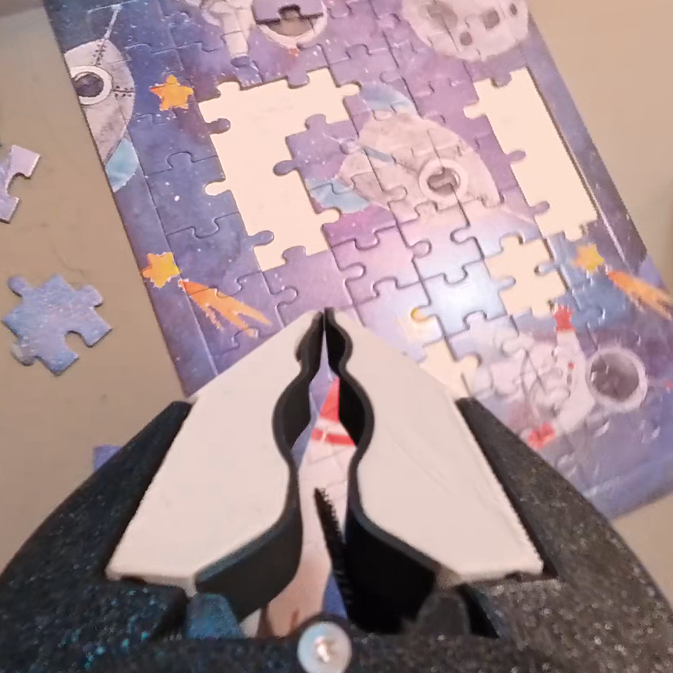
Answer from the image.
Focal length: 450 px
Input: Pixel (27, 57) to pixel (209, 424), how far (centimeters)? Roughly is fine.
Output: 20cm.
Input: am i right that pixel (581, 509) is further from camera than pixel (422, 386)
Answer yes or no.
Output: No.
Input: Give me the depth of pixel (447, 113). I need it in centimeters. Roughly is fine.
Output: 22cm.
Input: Does pixel (209, 424) fall at a range of less than 22cm from the camera? Answer yes or no.
Output: Yes.
Input: Depth reading at pixel (27, 57) (centimeters)? Roughly is fine.
Output: 20cm.
Input: I'm wondering how far pixel (447, 113) is from pixel (359, 653). I need it in centimeters. Roughly is fine.
Output: 22cm.
